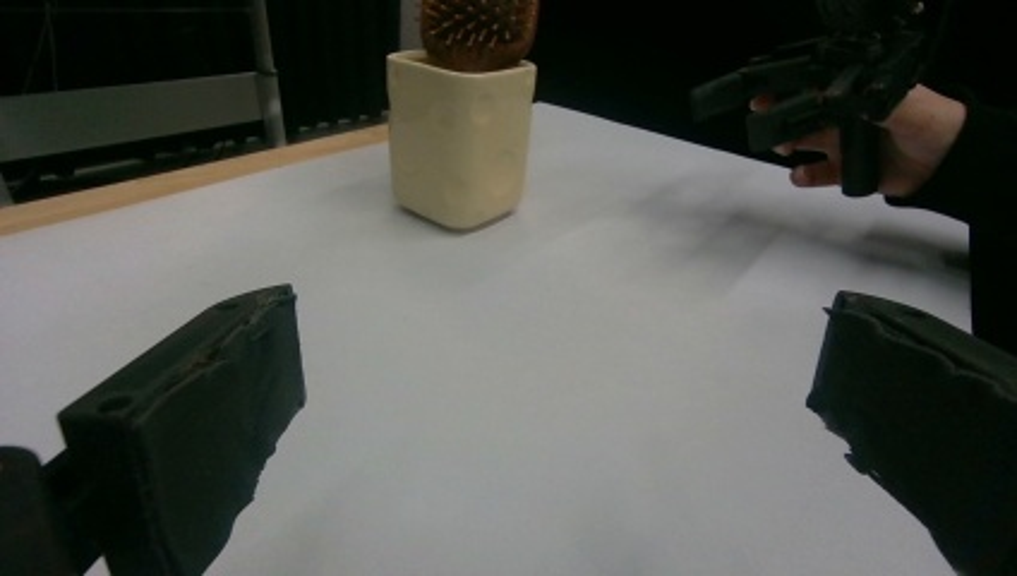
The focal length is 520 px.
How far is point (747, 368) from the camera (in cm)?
28.0
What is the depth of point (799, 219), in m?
0.459
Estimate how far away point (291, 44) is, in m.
2.070
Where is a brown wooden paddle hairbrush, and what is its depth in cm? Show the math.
Pixel: (478, 32)
Edges: (420, 36), (533, 36)
Span in pixels = 533 - 420 = 113 px
Physical span: about 7.4 cm
Depth = focal length * physical span / span in pixels = 520 * 7.4 / 113 = 34.1 cm
